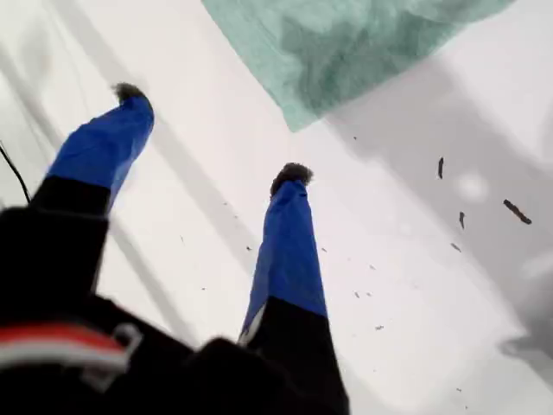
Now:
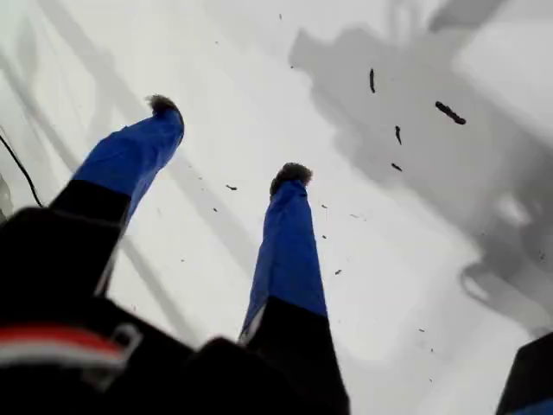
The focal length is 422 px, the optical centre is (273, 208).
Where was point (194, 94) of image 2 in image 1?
[241, 141]
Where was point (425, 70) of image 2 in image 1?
[499, 170]
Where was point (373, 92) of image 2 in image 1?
[440, 178]
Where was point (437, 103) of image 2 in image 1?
[506, 201]
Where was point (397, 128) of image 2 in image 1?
[462, 214]
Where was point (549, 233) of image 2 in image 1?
out of view
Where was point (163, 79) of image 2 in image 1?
[207, 121]
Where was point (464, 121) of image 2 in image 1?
[530, 221]
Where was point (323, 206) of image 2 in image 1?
[371, 266]
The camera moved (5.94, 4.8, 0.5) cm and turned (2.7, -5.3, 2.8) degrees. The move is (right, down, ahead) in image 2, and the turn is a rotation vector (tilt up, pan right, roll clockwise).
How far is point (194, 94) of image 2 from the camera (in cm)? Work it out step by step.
Match in image 1: (241, 141)
Lens distortion: small
Corrected for the turn = (241, 141) rotated by (-2.7, 5.3, -2.8) degrees = (277, 162)
Parallax in x = 277 − 194 = 83 px
Pixels from centre = 277 − 273 = 4 px
Depth = (focal length × move right − pixels from centre × move ahead) ÷ parallax = (422 × 5.94 − 4 × 0.5) ÷ 83 = (2506.68 − 2) ÷ 83 = 2504.68 ÷ 83 = 30.2 cm
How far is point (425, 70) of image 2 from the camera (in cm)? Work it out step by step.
Match in image 1: (499, 170)
Lens distortion: small
Corrected for the turn = (499, 170) rotated by (-2.7, 5.3, -2.8) degrees = (549, 176)
Parallax in x = 549 − 425 = 124 px
Pixels from centre = 549 − 273 = 276 px
Depth = (focal length × move right − pixels from centre × move ahead) ÷ parallax = (422 × 5.94 − 276 × 0.5) ÷ 124 = (2506.68 − 138) ÷ 124 = 2368.68 ÷ 124 = 19.1 cm
